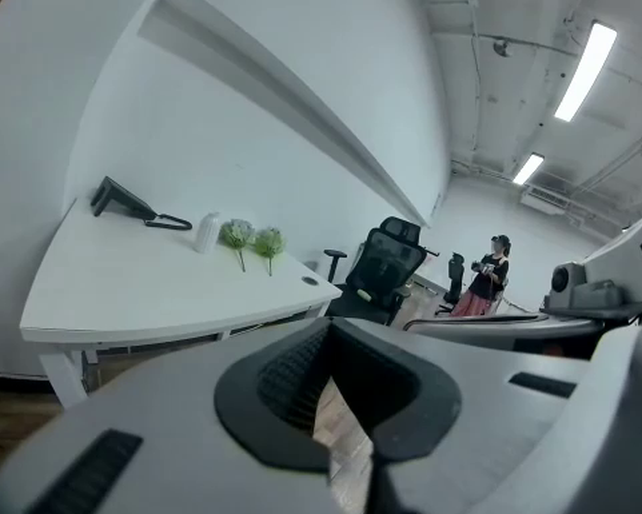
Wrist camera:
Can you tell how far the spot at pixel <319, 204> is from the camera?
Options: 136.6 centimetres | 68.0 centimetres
136.6 centimetres
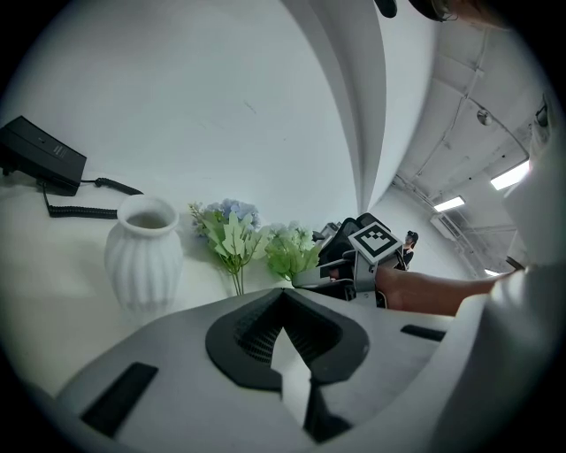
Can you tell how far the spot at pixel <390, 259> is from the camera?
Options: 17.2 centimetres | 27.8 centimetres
17.2 centimetres
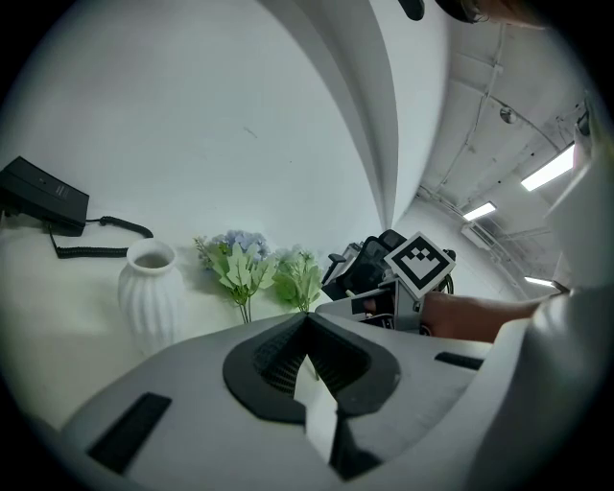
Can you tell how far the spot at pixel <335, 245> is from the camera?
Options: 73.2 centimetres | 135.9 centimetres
135.9 centimetres
